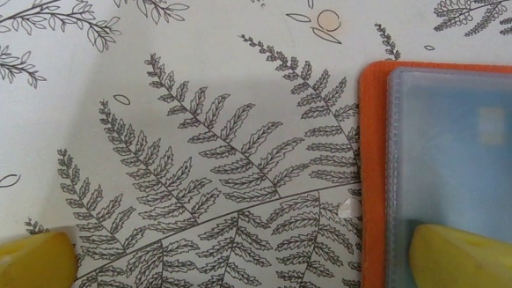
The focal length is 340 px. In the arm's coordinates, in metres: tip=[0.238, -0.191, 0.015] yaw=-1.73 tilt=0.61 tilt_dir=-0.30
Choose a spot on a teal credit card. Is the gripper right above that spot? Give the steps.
Teal credit card: at (450, 117)
Where the gripper would land: (238, 242)
Error right in the picture ≈ 0.060 m
Error up in the picture ≈ 0.035 m
Picture right, in the arm's axes = (cos(yaw), sin(yaw)) = (cos(-1.73), sin(-1.73)) = (-0.159, -0.987)
Picture up, in the arm's axes = (-sin(yaw), cos(yaw)) = (0.987, -0.159)
Move = error right * picture right + error up * picture up = 0.060 * (-0.159, -0.987) + 0.035 * (0.987, -0.159) = (0.025, -0.065) m
Target = tip + move = (0.238, -0.191) + (0.025, -0.065) = (0.263, -0.256) m
Length of the move = sqrt(0.025^2 + (-0.065)^2) = 0.070 m
Lined up (within 0.02 m)? 0.070 >= 0.02, so no
